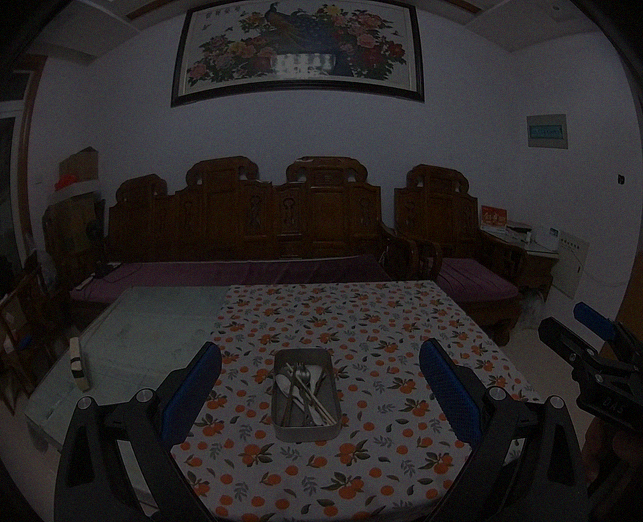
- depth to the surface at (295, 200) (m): 1.52
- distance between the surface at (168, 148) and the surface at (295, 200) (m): 1.05
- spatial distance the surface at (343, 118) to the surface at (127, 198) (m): 1.70
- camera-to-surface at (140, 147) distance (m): 1.32
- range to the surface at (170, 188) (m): 1.47
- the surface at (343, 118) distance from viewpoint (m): 1.40
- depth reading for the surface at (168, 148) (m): 1.36
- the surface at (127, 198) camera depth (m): 1.41
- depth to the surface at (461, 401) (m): 0.07
